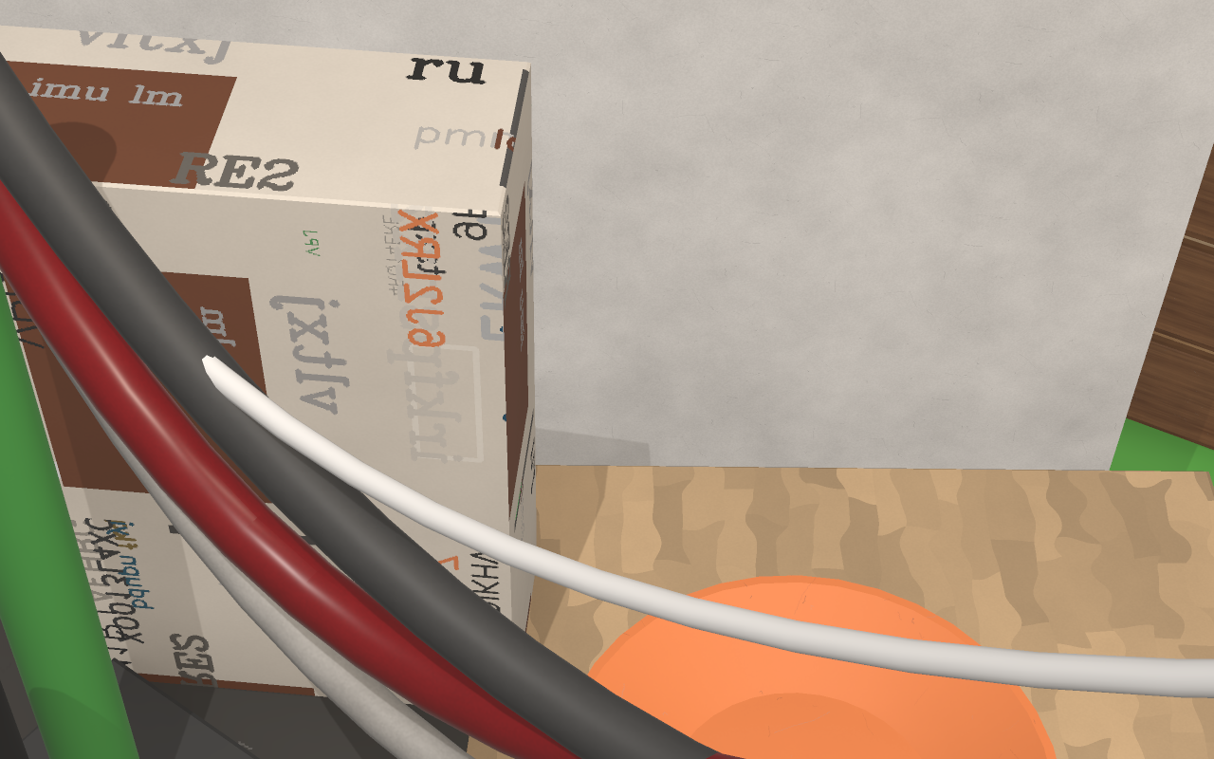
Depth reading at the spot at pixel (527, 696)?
About 34.1 centimetres
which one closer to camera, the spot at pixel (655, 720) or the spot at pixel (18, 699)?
The spot at pixel (655, 720)
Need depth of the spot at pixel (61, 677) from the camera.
About 48.9 centimetres
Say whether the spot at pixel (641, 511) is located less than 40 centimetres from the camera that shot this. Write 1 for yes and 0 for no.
0
